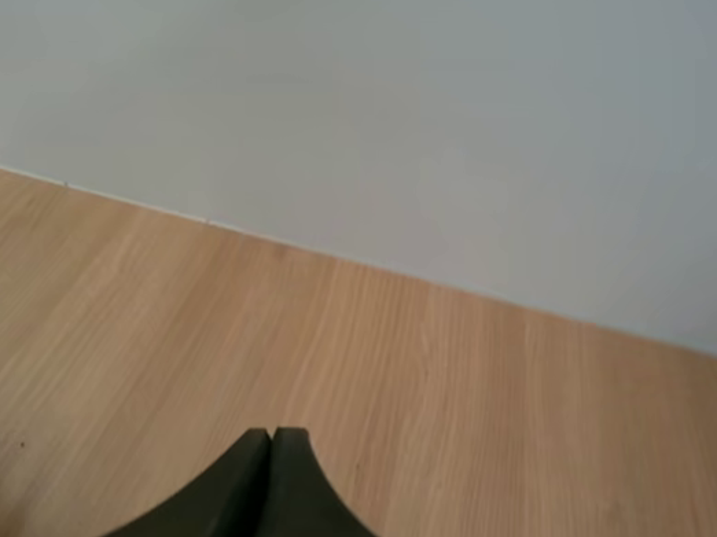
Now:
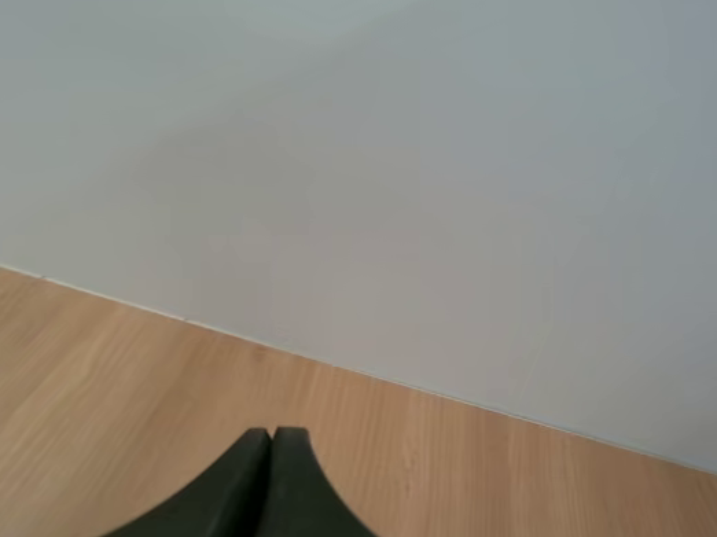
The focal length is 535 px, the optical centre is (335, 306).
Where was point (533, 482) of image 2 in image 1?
[547, 367]
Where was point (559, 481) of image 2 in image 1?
[573, 366]
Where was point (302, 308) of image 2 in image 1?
[321, 204]
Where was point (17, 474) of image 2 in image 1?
[61, 363]
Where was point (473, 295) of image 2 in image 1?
[491, 184]
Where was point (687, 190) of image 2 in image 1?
out of view
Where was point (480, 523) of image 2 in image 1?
[494, 404]
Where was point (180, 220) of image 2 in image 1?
[196, 117]
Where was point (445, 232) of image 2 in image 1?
[463, 118]
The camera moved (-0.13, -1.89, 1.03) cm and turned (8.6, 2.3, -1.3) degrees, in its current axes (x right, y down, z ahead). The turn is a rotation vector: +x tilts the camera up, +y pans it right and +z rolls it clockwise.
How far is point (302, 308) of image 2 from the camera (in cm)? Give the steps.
Same point in image 1: (321, 204)
Lens distortion: small
Without the rotation = (321, 204) rotated by (-8.6, -2.3, 1.3) degrees = (301, 285)
Disparity in y = 285 - 308 = -23 px
Pixels from centre = 285 - 306 = -21 px
Depth = (focal length * move down - pixels from centre * move ahead) / disparity = (535 * (-1.89) - (-21) * 1.03) / (-23) = (-1011.15 - (-21.63)) / (-23) = -989.52 / (-23) = 43.0 cm
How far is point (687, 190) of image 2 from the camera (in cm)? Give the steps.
Same point in image 1: out of view, so can't triangulate
Depth by eye ~ 30.3 cm
